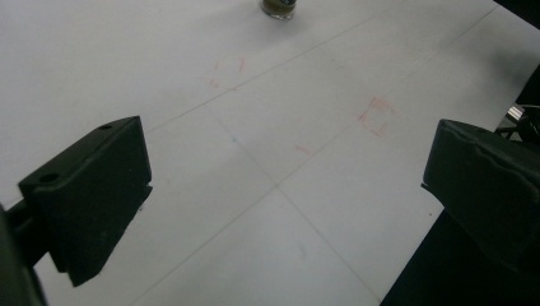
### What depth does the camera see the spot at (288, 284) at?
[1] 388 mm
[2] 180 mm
2

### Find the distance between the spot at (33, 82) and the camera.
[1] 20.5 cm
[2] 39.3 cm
1

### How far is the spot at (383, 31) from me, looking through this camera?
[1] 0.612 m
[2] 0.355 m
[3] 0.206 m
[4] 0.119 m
2

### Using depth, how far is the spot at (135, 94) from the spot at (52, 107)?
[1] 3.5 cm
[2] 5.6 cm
2

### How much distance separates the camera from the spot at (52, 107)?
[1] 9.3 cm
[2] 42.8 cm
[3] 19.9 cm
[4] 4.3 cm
3

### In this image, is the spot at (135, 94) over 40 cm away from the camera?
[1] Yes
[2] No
2

